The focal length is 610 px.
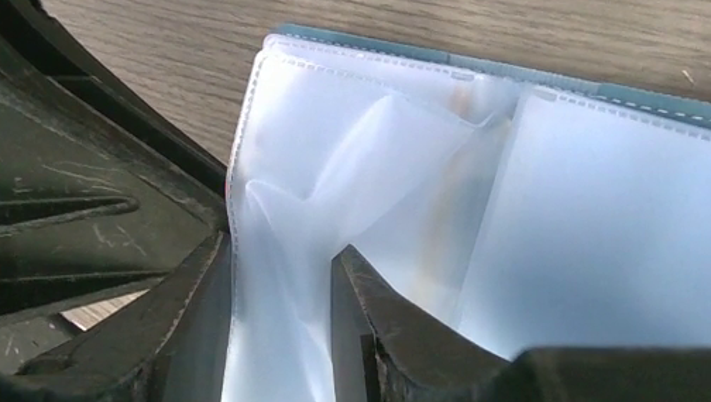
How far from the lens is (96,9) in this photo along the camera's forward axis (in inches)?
9.18

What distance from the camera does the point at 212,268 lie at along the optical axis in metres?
0.121

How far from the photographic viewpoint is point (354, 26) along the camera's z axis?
17.8 centimetres

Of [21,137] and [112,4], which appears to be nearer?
[21,137]

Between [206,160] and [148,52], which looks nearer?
[206,160]

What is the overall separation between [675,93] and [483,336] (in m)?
0.070

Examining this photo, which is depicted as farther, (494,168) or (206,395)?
(494,168)

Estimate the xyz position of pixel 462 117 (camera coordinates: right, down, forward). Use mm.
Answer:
(25, -20, 152)

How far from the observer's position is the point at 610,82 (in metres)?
0.148

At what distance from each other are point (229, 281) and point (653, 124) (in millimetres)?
99

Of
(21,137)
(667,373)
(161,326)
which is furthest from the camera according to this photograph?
(21,137)

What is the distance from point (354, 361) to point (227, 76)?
136mm

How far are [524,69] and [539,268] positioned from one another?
0.162ft

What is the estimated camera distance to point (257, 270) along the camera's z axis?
0.149 m

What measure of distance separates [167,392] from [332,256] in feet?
0.261

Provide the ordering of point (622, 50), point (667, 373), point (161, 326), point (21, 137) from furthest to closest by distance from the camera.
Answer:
1. point (622, 50)
2. point (21, 137)
3. point (161, 326)
4. point (667, 373)

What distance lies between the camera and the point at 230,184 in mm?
150

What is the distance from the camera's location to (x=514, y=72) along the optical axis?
15.7 cm

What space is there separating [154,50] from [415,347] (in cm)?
17.6

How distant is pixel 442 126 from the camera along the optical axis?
0.151m

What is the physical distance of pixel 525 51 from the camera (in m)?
0.156

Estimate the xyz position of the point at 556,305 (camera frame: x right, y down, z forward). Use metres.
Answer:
(0.045, 0.023, 0.143)

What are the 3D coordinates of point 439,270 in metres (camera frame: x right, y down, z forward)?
(0.020, 0.017, 0.157)
